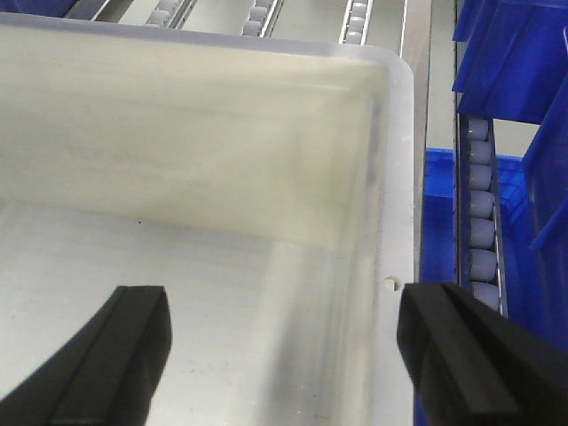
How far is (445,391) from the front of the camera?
8.4 cm

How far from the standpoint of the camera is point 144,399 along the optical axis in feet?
0.30

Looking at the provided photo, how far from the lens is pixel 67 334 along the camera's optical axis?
37.0 centimetres

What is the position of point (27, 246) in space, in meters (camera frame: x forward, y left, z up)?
(0.421, 0.240, -0.047)

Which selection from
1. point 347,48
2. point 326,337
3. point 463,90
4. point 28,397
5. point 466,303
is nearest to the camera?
point 28,397

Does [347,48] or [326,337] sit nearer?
[347,48]

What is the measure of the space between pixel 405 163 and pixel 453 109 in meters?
0.38

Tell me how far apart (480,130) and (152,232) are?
413 mm

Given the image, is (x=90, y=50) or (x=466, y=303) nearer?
(x=466, y=303)

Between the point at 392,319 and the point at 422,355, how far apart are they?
0.08 meters

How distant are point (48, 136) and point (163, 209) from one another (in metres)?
0.11

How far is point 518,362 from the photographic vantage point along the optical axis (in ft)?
0.25

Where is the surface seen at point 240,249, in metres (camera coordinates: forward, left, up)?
(0.412, 0.037, -0.050)

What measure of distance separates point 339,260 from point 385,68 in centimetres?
18.9

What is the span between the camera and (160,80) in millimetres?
295

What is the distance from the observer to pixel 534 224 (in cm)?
44.1

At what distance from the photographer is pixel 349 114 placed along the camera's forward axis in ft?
0.94

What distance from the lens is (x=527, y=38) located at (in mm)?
462

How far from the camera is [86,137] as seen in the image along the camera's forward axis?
1.154 ft

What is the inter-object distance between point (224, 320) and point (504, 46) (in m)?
0.41

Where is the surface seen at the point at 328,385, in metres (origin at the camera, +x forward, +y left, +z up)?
(0.337, -0.037, -0.145)

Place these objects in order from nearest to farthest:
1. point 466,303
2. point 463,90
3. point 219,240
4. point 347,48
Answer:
point 466,303, point 347,48, point 219,240, point 463,90
